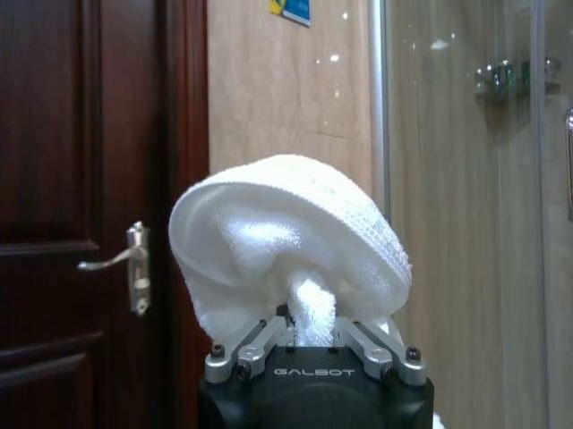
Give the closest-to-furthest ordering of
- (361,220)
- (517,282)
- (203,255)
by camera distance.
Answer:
(361,220)
(203,255)
(517,282)

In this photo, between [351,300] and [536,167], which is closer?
[351,300]

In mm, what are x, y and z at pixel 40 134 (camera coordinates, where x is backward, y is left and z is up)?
(-556, 480, 120)

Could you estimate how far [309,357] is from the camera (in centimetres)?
13.8

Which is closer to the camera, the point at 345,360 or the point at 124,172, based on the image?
the point at 345,360

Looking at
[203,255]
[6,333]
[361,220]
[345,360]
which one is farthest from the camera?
[6,333]

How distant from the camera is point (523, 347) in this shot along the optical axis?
58.8 centimetres

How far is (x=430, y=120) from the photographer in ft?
2.518

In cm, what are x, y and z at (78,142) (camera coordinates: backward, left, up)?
(-58.5, 42.9, 11.4)

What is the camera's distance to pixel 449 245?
0.719 m

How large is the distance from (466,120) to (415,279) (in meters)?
0.329

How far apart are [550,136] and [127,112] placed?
0.858 metres

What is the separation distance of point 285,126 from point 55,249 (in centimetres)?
52.2

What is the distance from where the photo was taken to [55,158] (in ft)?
1.860

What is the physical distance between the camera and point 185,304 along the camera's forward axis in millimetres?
587

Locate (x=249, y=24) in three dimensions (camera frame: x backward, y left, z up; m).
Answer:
(-0.682, 0.095, 0.340)

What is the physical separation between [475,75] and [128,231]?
0.829 meters

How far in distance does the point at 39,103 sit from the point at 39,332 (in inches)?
12.97

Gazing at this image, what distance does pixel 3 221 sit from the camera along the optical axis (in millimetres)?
528

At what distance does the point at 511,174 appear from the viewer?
60.8 cm

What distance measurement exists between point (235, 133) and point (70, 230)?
36.5 cm

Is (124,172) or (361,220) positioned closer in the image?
(361,220)

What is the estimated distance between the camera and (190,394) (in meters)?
0.584
